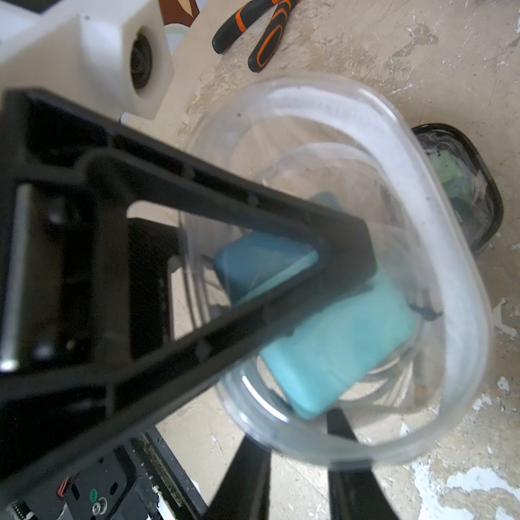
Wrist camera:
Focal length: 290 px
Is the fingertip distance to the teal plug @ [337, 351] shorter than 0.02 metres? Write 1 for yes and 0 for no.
0
